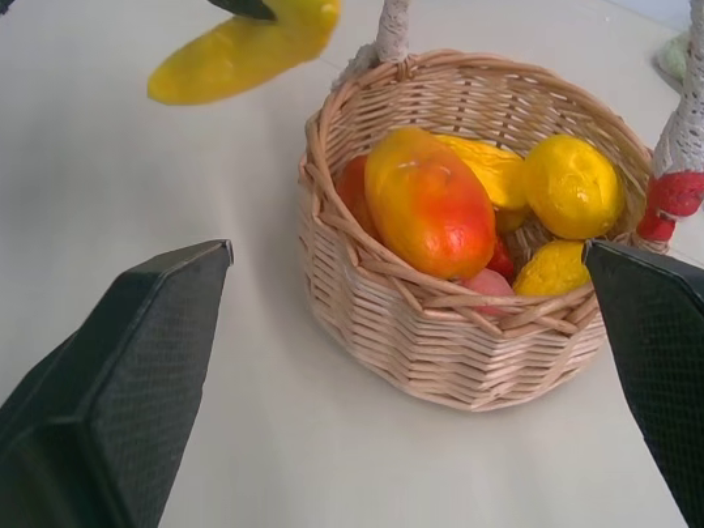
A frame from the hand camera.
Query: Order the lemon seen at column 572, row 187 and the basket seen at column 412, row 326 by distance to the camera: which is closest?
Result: the basket
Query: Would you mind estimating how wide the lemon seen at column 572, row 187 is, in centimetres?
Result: 6.2 centimetres
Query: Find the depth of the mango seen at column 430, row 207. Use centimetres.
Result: 23.9 centimetres
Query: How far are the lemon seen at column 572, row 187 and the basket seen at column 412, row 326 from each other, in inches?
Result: 4.8 inches
